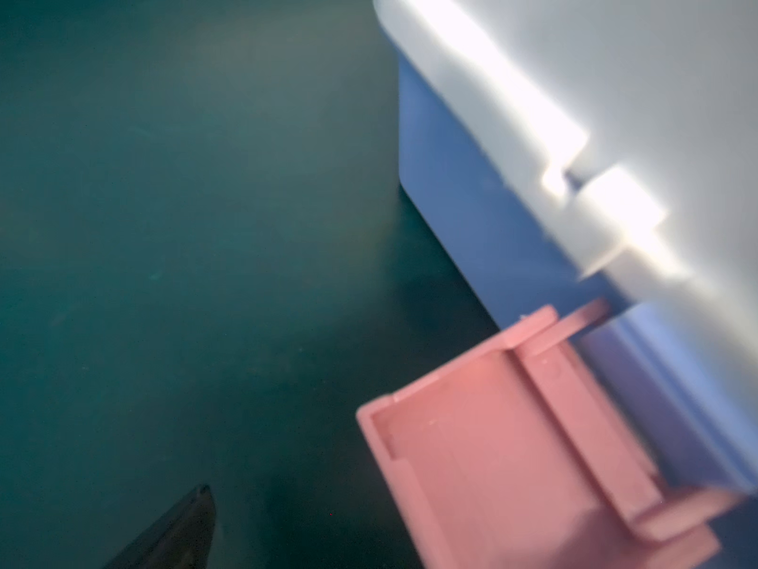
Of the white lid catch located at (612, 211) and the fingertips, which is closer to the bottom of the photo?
The fingertips.

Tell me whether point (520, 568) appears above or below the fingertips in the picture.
Below.

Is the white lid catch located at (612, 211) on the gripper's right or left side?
Right.

